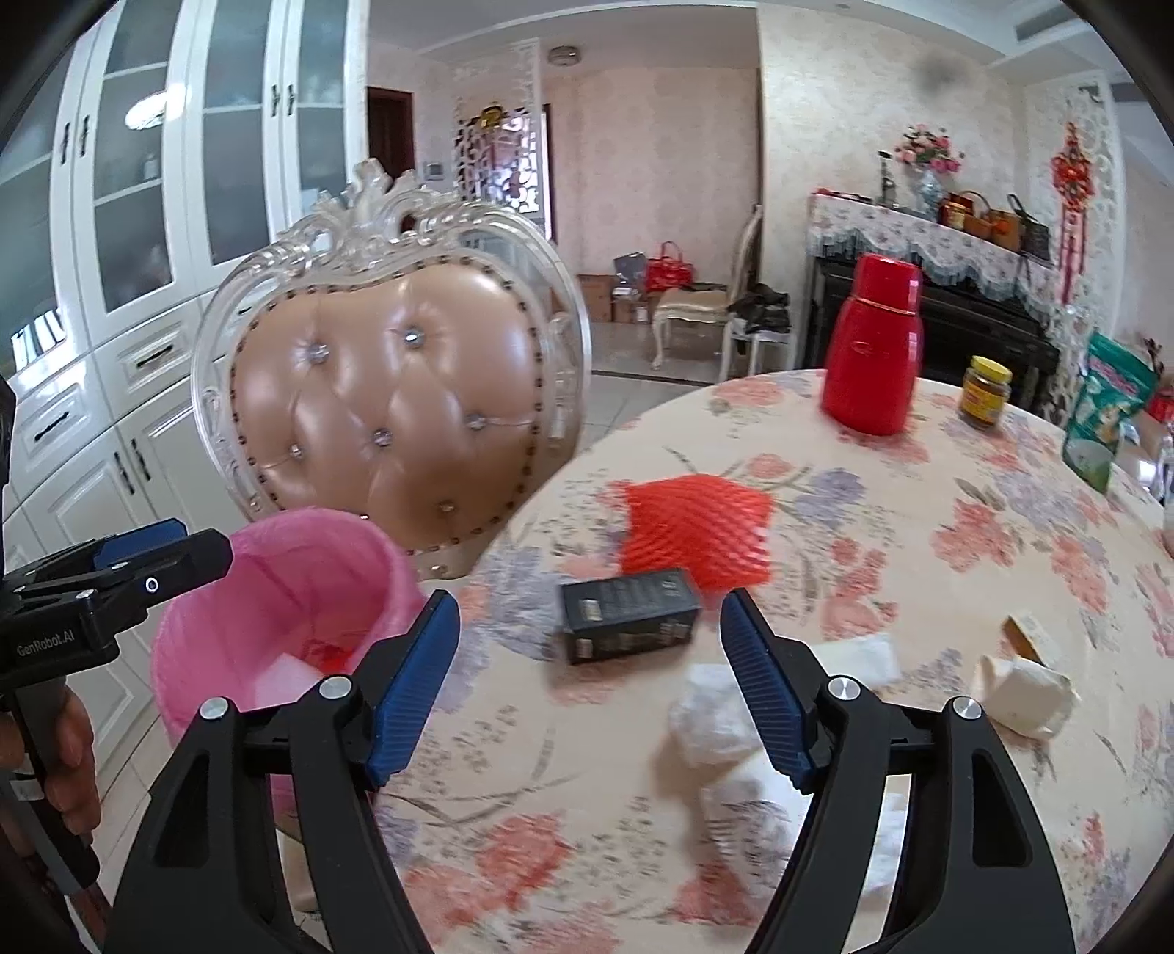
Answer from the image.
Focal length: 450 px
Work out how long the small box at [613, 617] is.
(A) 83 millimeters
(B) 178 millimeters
(A) 83 millimeters
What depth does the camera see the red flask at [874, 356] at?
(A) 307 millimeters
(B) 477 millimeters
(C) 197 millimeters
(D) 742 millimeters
(B) 477 millimeters
